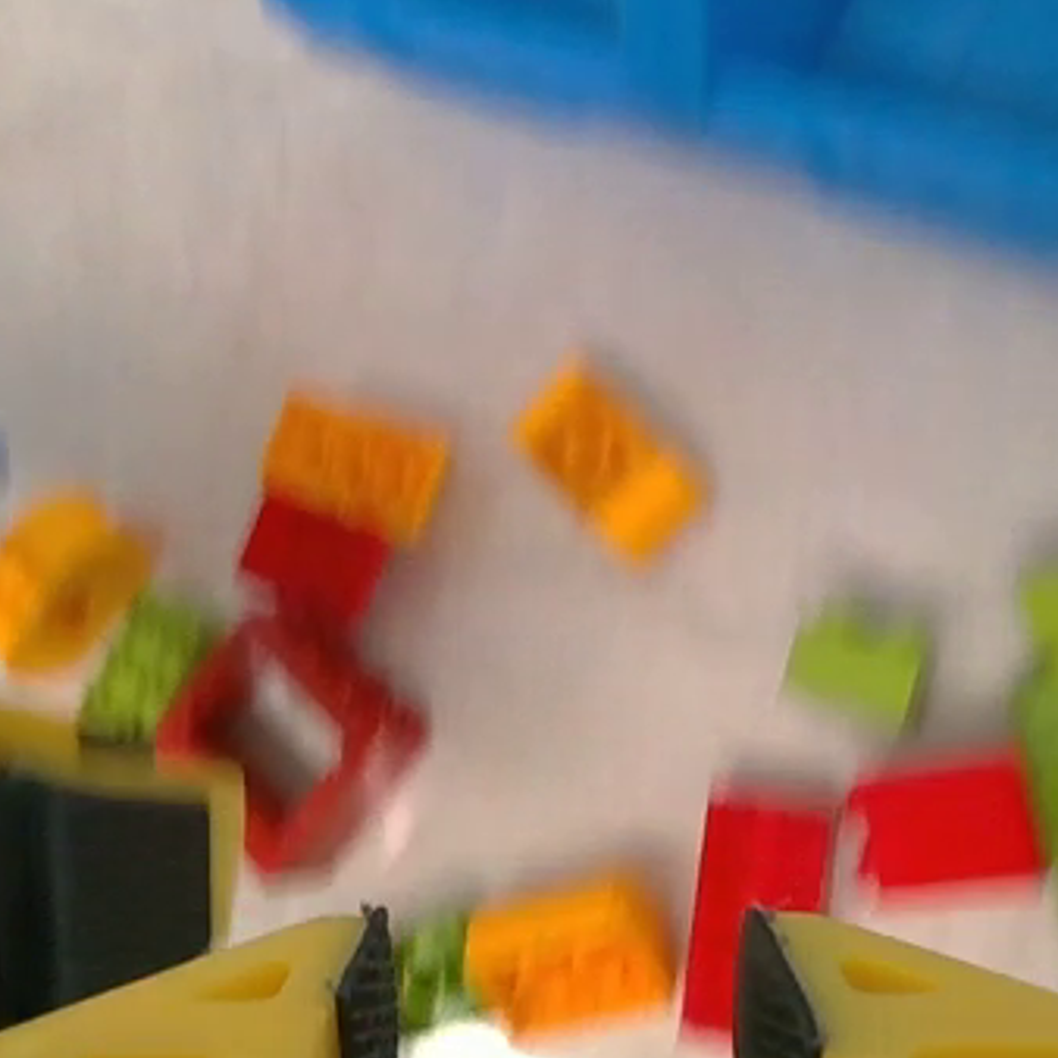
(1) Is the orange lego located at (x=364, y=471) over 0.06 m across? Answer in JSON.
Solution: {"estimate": false}
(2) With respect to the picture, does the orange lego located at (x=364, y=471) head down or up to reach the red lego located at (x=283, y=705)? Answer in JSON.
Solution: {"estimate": "down"}
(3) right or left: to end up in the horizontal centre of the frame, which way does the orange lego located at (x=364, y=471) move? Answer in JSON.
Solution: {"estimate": "right"}
